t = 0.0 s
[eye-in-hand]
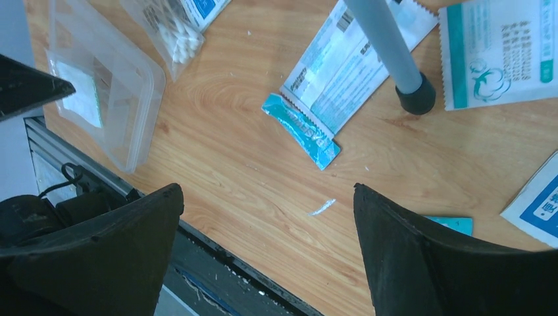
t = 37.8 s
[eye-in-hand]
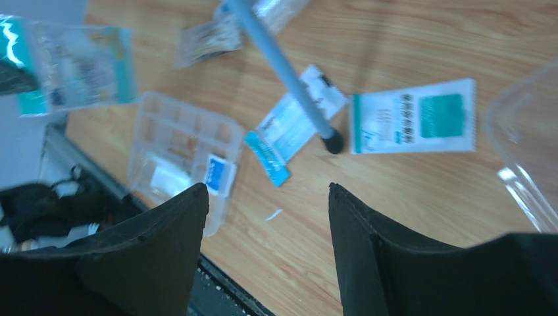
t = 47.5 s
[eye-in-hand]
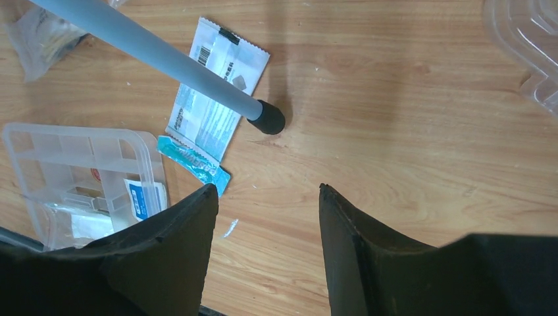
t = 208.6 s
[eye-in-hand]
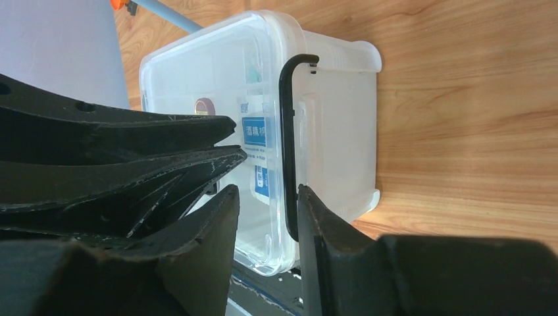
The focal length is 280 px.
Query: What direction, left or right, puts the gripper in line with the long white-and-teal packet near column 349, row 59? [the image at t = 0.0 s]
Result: right
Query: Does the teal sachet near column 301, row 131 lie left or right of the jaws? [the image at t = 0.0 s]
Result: right
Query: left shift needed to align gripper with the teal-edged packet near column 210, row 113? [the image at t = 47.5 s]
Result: yes
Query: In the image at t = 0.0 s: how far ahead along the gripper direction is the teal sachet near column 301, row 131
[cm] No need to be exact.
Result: 8
